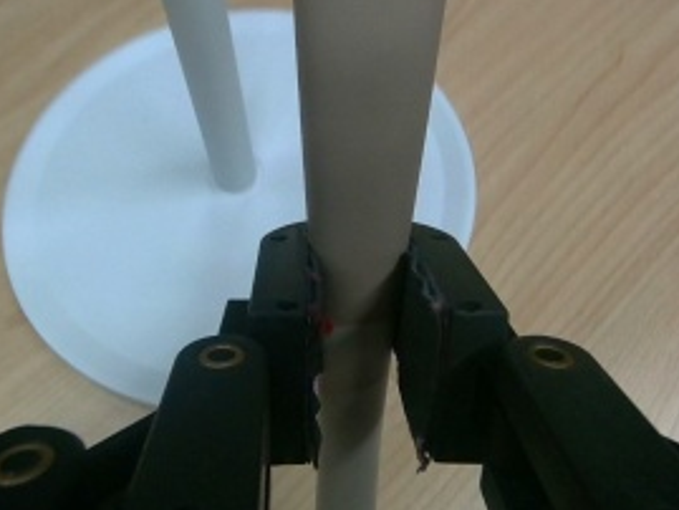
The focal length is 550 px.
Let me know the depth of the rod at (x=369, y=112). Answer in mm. 72 millimeters
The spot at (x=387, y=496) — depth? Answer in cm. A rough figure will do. 20 centimeters
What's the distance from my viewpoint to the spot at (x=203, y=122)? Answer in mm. 206 millimeters
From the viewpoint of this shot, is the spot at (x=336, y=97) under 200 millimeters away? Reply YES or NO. YES
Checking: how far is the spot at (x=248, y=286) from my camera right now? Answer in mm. 222 millimeters
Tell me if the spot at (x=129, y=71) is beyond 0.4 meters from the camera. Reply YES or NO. NO
